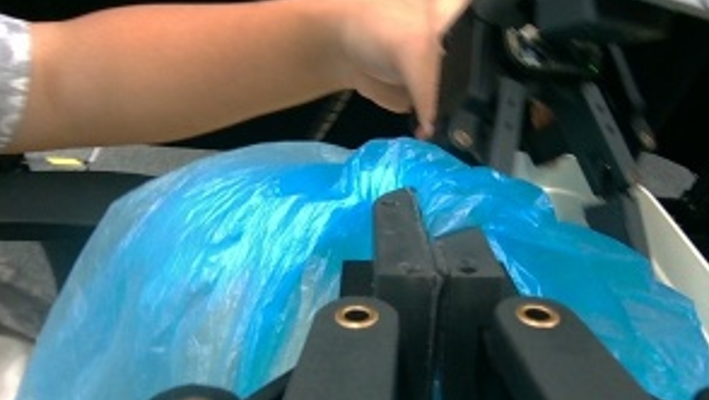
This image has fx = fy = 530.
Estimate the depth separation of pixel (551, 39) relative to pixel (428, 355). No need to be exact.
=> 12 cm
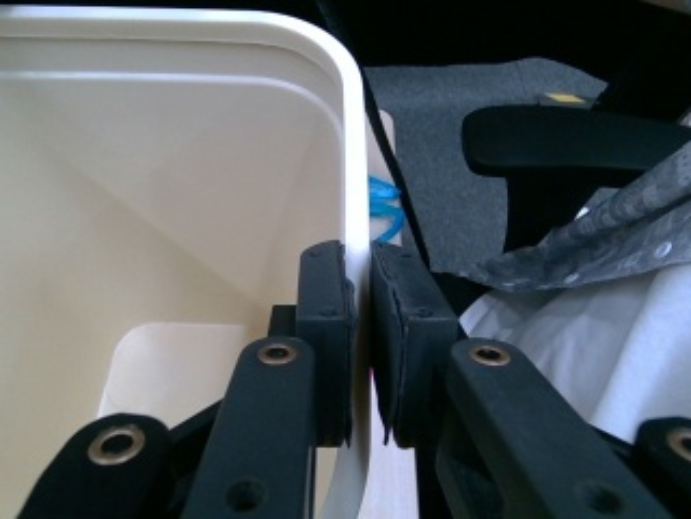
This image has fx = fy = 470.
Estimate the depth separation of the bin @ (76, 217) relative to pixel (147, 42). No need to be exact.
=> 7 cm
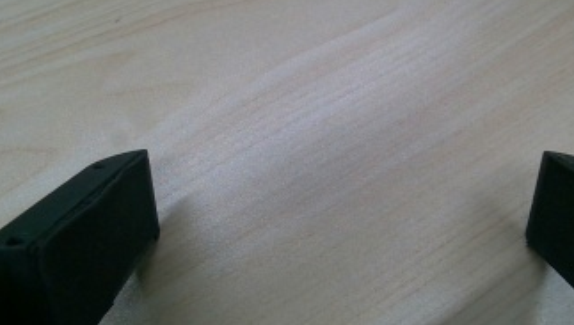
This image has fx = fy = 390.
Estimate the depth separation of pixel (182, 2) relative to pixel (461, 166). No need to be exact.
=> 3 cm
